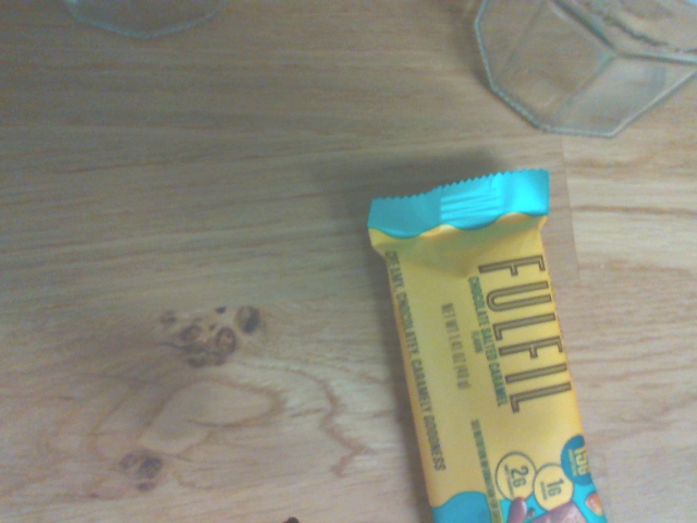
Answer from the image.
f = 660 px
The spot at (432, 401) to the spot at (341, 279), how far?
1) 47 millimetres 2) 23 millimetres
1
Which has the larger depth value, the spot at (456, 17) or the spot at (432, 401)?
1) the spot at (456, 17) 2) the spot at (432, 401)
1
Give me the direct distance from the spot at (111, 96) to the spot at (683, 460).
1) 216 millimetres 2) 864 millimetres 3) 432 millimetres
1
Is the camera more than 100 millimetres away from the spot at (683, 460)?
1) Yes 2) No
1
